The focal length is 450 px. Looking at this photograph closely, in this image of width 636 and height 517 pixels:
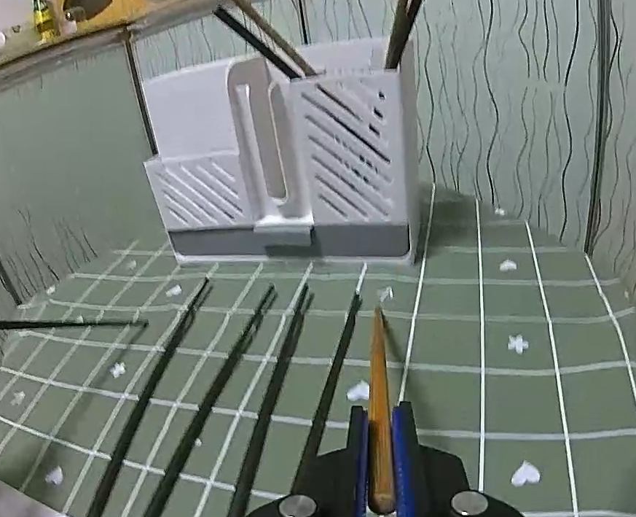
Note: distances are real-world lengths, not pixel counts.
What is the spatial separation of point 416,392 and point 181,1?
0.830m

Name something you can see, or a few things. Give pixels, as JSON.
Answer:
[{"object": "wooden chopstick", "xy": [378, 387]}]

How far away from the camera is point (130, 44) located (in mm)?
857

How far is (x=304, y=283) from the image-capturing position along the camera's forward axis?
0.372m

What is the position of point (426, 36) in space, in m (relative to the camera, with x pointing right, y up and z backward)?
(0.145, 0.325, -0.577)

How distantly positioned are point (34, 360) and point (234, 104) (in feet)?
0.951

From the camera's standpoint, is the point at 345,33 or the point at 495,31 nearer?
the point at 495,31

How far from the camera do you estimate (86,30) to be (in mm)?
760

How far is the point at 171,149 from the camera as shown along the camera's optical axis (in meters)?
0.401

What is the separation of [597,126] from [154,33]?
83.3cm

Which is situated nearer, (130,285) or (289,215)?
(289,215)

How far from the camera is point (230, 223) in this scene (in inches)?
15.76

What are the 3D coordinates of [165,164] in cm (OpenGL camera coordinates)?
(-13.9, 8.7, -38.5)

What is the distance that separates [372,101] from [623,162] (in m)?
0.421

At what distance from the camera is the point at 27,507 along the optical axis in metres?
0.216

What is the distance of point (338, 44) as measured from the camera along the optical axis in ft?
1.199

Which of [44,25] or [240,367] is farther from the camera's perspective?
[44,25]

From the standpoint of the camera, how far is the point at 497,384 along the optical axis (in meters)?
0.246
